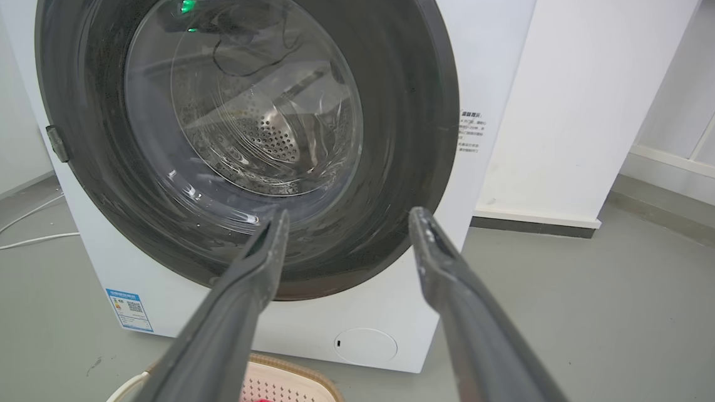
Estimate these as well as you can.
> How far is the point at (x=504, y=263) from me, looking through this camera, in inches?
About 37.6 in
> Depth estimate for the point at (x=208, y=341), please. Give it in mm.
About 66 mm
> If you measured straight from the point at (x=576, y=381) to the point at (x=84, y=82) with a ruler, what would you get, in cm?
About 97.2 cm
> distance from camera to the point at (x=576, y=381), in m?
About 0.631 m
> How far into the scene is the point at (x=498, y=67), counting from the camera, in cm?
About 32.4 cm
